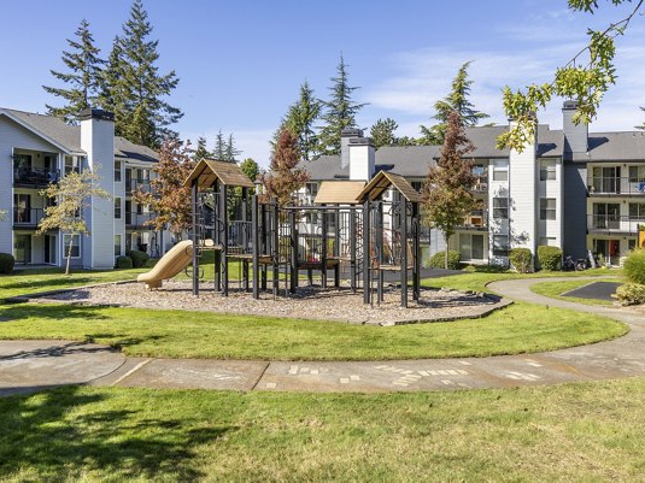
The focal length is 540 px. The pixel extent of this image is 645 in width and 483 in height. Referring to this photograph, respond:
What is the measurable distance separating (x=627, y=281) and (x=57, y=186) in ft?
113

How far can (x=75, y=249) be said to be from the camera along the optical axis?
39190 millimetres

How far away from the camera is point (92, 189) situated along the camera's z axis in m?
33.6

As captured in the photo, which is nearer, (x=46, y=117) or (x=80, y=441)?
(x=80, y=441)

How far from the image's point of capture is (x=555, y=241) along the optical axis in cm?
4219

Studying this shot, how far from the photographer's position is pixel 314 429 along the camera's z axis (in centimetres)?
645

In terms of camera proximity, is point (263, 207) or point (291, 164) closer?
point (263, 207)

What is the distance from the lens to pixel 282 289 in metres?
21.9

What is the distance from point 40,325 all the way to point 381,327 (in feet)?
27.4

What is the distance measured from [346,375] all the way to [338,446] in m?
2.99

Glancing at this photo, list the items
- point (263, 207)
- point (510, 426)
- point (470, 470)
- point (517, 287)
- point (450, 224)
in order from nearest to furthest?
point (470, 470), point (510, 426), point (263, 207), point (517, 287), point (450, 224)

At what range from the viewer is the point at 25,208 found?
123 ft

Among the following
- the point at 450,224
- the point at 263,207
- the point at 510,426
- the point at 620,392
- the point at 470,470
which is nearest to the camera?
the point at 470,470

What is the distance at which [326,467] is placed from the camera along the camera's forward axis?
549cm

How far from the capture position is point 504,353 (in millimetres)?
10815

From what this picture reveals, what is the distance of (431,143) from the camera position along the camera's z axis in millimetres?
64222

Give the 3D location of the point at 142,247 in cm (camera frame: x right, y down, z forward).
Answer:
(-1543, 52, 4691)

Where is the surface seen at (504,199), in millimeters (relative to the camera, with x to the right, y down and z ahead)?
(14458, -3347, 42981)

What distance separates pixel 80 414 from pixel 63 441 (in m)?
0.80

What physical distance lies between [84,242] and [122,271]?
8.37 meters

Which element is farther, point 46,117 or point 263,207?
point 46,117

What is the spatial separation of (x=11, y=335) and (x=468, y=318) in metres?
11.7

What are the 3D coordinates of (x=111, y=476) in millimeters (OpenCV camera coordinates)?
(-2019, 2251, 5228)
